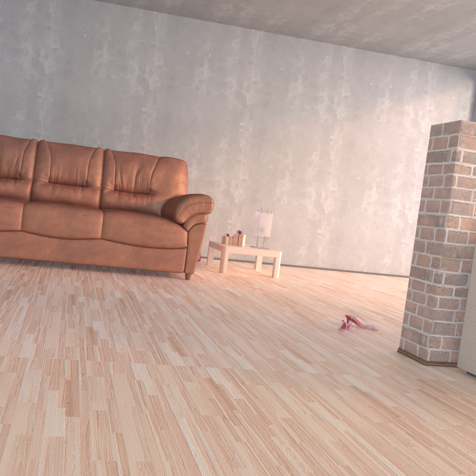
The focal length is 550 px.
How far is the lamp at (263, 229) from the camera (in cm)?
508.8
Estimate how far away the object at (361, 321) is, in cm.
307.1
